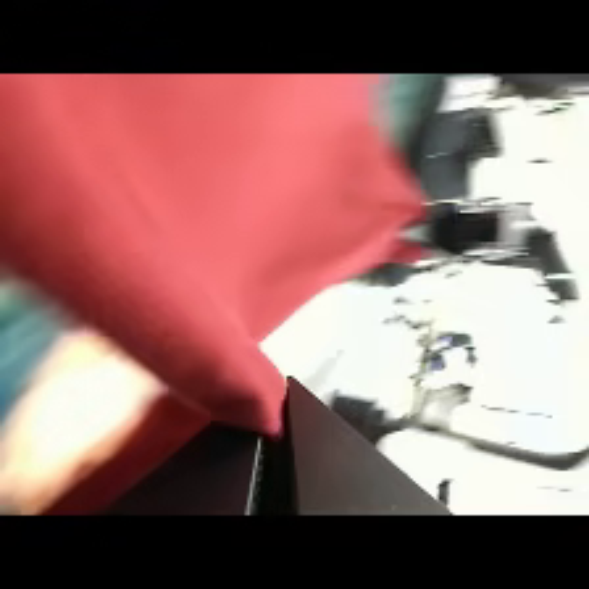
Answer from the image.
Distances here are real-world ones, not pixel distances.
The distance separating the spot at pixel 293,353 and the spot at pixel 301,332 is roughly 3.4 cm.
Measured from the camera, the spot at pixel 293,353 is 79.3 cm away.
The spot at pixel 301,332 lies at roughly 81.2 cm from the camera.
